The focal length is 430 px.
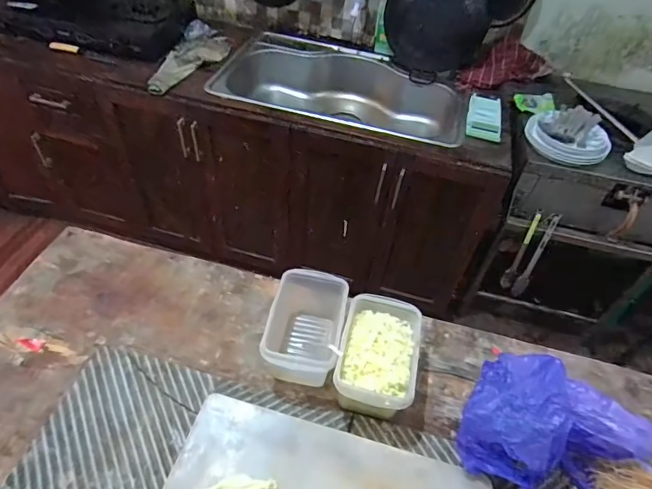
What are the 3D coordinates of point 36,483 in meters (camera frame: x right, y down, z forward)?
(-0.354, 0.293, 0.529)

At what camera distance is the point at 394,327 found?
0.630 m

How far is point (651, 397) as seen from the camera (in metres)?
0.669

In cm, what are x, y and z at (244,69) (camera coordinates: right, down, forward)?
(-31.2, -66.9, 164.8)

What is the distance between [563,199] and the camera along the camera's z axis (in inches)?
48.79

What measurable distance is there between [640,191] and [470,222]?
44.4cm

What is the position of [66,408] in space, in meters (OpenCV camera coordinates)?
(-0.359, 0.227, 0.597)

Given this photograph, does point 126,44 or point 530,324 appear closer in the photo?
point 126,44

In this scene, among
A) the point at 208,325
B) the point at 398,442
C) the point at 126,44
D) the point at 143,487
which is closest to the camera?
the point at 143,487

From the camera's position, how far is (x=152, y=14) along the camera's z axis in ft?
5.140

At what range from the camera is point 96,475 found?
0.541 meters

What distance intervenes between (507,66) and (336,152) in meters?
0.657

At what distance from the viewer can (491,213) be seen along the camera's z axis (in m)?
1.331

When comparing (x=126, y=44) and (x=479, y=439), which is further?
(x=126, y=44)

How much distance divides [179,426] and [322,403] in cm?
19.9

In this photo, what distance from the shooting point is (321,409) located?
62.2 centimetres

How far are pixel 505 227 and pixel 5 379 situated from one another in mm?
1282

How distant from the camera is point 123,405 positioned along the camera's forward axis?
0.604 meters

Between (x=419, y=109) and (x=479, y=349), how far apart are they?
1129 millimetres

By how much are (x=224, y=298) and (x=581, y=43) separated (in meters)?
1.437

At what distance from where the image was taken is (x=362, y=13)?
157.6 cm

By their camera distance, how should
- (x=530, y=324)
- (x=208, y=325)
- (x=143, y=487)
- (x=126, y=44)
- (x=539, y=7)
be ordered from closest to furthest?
(x=143, y=487)
(x=208, y=325)
(x=539, y=7)
(x=126, y=44)
(x=530, y=324)

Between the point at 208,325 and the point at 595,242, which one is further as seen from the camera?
the point at 595,242
